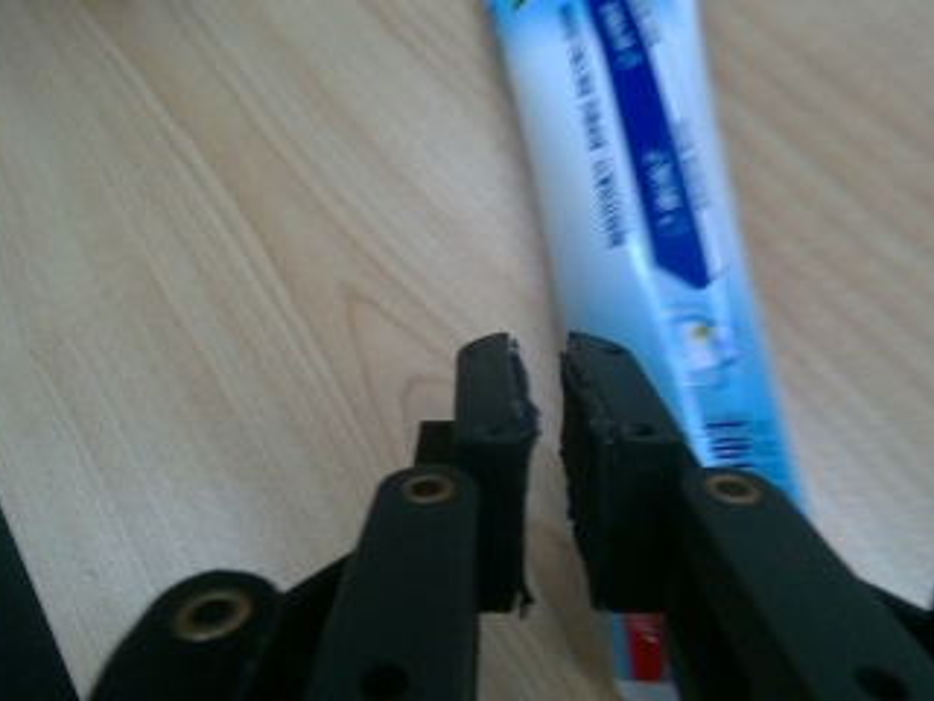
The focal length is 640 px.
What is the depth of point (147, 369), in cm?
16.2
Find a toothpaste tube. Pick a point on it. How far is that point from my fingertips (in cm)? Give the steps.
Where the fingertips would meet: at (533, 387), depth ≈ 11.2 cm
Toothpaste tube: at (605, 71), depth ≈ 14.0 cm
Ahead = object depth − fingertip depth = 14.0 − 11.2 = 2.8 cm
Right of the fingertips ≈ 1.8 cm
Down from the fingertips ≈ -6.8 cm
Distance = √(ahead² + right² + down²) = √(2.8² + 1.8² + (-6.8)²) = 7.6 cm
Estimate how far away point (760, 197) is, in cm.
15.6
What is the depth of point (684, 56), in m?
0.141
